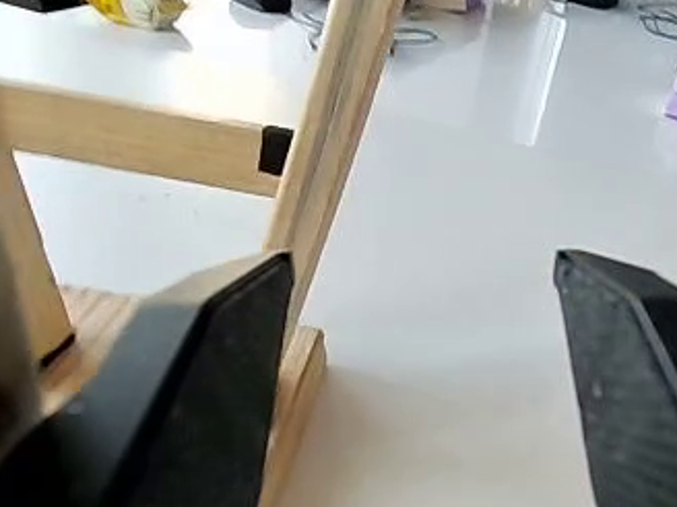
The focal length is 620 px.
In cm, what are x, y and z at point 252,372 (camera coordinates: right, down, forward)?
(-1.1, 1.6, 8.9)

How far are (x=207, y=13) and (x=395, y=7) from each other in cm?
70.1

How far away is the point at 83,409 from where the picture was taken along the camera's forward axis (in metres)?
0.068

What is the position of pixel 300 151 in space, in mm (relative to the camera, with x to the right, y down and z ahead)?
(-10, -28, 176)

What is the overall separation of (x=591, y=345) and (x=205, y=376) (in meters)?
0.050

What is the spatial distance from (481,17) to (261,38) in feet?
1.071

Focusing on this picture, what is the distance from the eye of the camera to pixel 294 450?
276 millimetres

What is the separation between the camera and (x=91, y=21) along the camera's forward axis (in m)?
0.757

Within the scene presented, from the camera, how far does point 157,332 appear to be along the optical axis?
0.075m

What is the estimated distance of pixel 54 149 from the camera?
23.3 cm

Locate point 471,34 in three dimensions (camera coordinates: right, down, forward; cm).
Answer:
(17.2, -28.8, 79.2)

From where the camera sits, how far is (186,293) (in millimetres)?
82

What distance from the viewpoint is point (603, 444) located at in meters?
0.078

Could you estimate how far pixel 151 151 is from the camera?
22.3cm

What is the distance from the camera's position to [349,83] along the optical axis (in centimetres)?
16.6
